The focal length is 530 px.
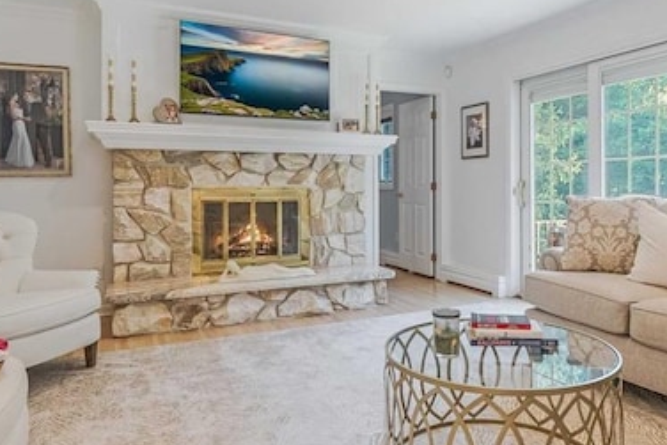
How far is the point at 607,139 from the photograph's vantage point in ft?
12.0

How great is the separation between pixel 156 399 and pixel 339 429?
960 mm

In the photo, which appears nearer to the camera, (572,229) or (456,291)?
(572,229)

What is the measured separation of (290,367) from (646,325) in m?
1.86

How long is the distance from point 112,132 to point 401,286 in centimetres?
299

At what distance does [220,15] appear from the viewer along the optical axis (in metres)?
4.17

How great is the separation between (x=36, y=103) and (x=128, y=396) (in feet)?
8.35

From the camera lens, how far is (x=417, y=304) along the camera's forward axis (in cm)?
455

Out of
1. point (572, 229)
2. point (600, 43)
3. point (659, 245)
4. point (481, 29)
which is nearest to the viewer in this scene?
point (659, 245)

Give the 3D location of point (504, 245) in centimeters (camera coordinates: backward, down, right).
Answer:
(-470, 20, 157)

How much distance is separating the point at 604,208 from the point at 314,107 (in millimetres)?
2508

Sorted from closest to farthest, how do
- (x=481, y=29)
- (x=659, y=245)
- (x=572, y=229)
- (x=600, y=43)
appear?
(x=659, y=245), (x=572, y=229), (x=600, y=43), (x=481, y=29)

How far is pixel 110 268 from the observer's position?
14.4 feet

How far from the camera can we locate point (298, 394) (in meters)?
2.71

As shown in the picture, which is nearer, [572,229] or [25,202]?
[572,229]

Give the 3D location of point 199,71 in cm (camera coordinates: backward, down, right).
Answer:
(-416, -118, -102)

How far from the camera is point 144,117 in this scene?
4148mm

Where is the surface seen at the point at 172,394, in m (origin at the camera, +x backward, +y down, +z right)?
(-2.77, 0.84, -0.77)

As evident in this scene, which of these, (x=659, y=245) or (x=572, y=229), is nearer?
(x=659, y=245)

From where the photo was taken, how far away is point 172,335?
384 centimetres

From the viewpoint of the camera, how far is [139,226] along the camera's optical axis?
4.16m

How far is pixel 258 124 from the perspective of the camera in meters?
4.42

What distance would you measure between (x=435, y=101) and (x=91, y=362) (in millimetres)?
3968
